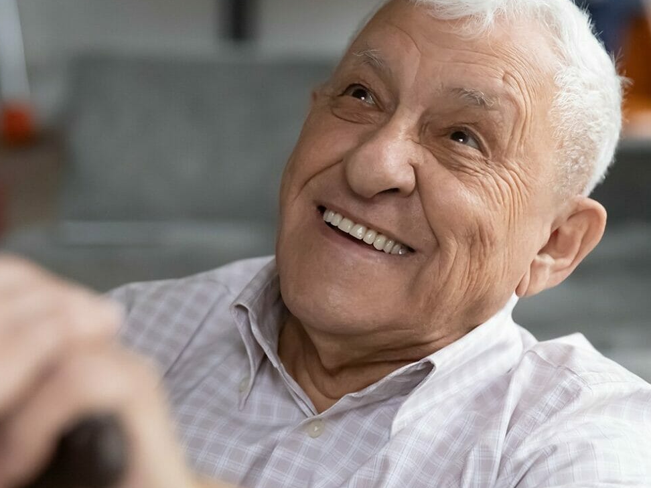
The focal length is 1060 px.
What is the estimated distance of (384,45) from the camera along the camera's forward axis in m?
1.36

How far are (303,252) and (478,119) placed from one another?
27 centimetres

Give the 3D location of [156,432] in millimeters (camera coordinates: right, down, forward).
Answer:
(-79, 88, 490)

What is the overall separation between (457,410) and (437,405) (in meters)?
0.02

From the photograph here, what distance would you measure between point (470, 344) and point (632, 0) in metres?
3.86

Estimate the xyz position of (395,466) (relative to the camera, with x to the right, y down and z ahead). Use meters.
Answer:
(0.08, 0.25, 1.18)

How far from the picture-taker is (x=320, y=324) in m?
1.28

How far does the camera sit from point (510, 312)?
1358mm

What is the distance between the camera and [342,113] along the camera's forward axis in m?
1.40

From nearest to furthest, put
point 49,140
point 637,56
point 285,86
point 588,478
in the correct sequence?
1. point 588,478
2. point 285,86
3. point 637,56
4. point 49,140

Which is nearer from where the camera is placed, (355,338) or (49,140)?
(355,338)

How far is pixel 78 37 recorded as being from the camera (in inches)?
278

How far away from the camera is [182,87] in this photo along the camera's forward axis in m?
3.22

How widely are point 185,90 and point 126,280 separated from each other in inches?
29.5

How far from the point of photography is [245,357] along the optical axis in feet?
4.62

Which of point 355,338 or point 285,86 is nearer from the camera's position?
point 355,338

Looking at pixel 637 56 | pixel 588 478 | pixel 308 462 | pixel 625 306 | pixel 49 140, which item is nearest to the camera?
pixel 588 478

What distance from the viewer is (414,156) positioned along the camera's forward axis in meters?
1.31

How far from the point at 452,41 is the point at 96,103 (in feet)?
6.81

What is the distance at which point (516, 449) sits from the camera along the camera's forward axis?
1.12 m

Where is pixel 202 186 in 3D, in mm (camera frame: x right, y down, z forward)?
(-371, -174, 3187)

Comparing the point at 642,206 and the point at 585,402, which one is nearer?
the point at 585,402

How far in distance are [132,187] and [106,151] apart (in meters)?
0.13
